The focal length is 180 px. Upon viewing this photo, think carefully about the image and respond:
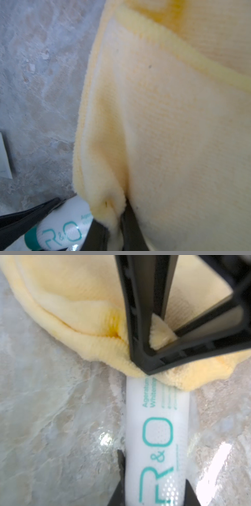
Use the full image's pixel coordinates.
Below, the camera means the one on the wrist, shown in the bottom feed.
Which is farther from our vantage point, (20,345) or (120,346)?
(20,345)

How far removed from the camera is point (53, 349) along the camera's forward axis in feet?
0.42

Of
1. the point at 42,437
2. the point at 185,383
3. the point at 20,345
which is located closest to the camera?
the point at 185,383

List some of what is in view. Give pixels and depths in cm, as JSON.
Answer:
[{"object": "toothpaste tube", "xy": [158, 434], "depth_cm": 8.5}]

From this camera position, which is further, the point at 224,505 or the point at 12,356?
the point at 12,356

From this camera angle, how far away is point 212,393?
11.4 cm

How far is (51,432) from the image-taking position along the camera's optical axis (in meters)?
0.11

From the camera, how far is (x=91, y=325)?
100mm

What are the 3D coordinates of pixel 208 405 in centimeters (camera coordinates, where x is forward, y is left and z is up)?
(11.2, -5.7, -1.6)

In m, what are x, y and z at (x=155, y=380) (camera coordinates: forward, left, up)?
(0.097, -0.017, 0.000)

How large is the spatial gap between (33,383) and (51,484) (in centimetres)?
5.7

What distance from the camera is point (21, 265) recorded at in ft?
0.38

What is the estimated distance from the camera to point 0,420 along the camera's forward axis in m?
0.12

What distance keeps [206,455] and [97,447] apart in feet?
0.22

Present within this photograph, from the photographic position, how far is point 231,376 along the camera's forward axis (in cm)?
11.7

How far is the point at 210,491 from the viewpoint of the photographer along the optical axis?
95mm

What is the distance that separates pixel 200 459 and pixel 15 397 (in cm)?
11.9

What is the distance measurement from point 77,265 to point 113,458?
0.11 metres
